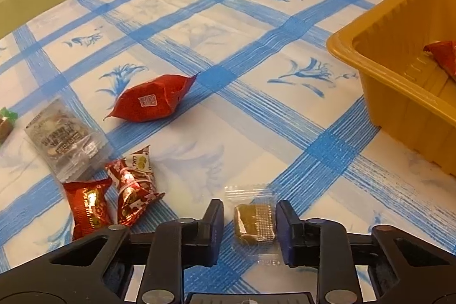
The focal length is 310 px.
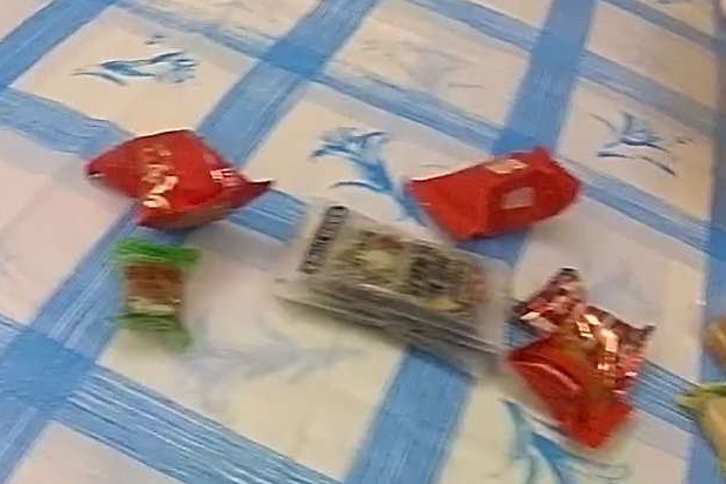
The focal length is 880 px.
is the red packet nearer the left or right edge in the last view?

right

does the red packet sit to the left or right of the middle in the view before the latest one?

left

